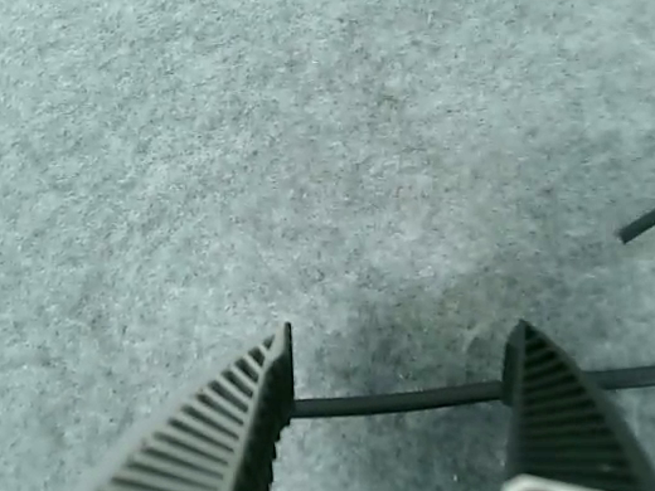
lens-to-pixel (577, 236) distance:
17.2 centimeters.
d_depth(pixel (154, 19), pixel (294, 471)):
11.1 centimeters.
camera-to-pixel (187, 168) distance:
23.0 centimeters.
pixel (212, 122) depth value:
23.7 centimeters.
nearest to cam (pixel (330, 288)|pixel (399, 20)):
Pixel (330, 288).
